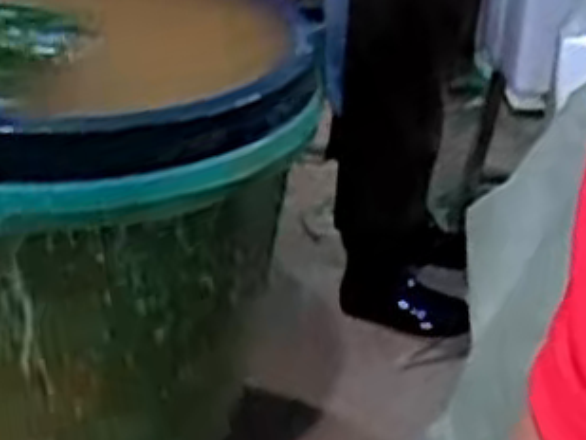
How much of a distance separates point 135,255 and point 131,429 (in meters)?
0.315

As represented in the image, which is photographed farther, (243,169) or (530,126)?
(530,126)

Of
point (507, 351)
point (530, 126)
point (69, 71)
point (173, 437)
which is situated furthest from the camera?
point (530, 126)

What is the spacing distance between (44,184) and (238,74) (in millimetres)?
519

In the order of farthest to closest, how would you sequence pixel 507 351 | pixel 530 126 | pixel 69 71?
pixel 530 126, pixel 69 71, pixel 507 351

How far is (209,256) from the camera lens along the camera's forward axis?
5.303 ft

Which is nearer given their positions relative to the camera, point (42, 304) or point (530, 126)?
point (42, 304)

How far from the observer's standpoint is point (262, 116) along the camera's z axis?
5.176ft

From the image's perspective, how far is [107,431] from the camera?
5.465ft

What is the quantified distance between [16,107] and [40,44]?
21.1cm

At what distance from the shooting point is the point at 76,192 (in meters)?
1.486

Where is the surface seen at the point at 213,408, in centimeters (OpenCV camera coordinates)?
(-11.4, 26.9, 184.2)

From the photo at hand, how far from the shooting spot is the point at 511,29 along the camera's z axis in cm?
217.5

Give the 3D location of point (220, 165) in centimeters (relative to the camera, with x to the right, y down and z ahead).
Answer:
(-8.6, -6.4, 153.3)

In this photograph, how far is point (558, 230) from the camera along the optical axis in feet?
4.831

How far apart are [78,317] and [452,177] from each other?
1.272 meters

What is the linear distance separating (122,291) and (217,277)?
15.9cm

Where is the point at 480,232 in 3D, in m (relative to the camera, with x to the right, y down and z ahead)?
(0.220, 0.014, 1.523)

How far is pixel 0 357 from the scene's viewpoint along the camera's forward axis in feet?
5.000

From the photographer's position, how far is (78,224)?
1487 mm

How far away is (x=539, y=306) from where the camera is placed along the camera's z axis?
146.8 cm

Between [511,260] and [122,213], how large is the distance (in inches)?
17.60
